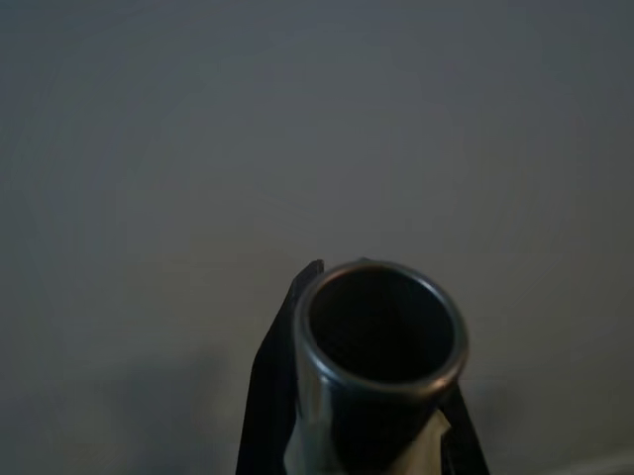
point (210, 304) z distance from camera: 0.317 m.
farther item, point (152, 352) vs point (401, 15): Point (152, 352).
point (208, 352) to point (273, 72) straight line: 0.237 m.
